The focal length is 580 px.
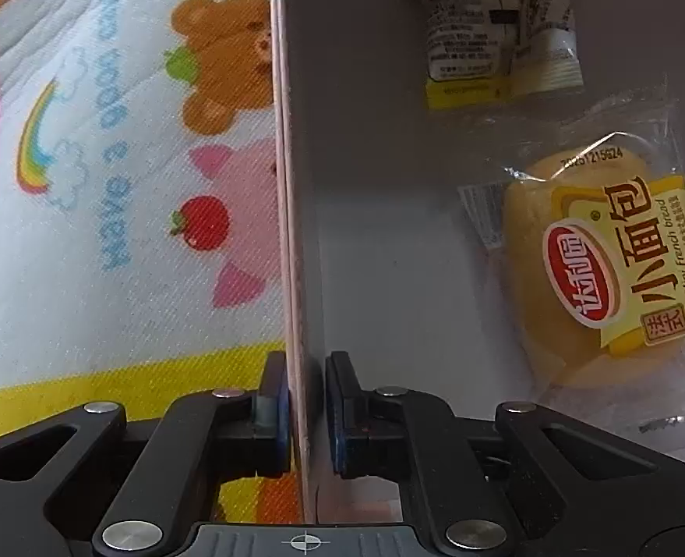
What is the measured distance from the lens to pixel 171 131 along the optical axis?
0.631 feet

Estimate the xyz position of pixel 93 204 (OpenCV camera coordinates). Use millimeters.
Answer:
(-87, -25, 192)

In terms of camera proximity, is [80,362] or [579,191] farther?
[80,362]

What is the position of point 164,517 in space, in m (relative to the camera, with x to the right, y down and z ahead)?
(-0.021, 0.029, 0.064)

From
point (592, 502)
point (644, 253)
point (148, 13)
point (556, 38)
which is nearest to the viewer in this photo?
point (592, 502)

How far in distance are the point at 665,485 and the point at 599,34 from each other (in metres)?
0.177

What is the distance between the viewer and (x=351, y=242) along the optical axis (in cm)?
18.5

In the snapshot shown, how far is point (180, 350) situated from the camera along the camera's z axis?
0.181 meters

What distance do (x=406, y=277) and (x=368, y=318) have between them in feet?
0.058

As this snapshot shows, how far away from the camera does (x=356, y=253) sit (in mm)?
185

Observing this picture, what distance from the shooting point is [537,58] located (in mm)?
179

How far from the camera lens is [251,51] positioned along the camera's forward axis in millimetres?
195

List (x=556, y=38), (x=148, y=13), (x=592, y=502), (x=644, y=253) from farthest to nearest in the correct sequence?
(x=148, y=13) → (x=556, y=38) → (x=644, y=253) → (x=592, y=502)

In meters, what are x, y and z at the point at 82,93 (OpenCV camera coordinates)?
(-0.101, -0.070, 0.202)

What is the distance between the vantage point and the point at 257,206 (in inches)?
7.37

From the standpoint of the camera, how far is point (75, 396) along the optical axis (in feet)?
0.597

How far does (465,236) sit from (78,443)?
13.8 centimetres

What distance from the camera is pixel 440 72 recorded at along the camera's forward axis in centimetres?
18.3

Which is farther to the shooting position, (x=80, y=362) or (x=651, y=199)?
(x=80, y=362)

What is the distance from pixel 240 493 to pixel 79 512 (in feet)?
0.358

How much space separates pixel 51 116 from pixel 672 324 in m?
0.231

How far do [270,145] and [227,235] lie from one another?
0.033 m
